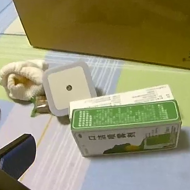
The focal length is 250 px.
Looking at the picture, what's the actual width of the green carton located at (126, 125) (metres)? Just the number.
0.073
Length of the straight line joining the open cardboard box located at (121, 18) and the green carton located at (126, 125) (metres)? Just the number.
0.161
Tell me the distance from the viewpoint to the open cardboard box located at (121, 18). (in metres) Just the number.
0.349
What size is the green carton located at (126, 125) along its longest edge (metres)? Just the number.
0.115
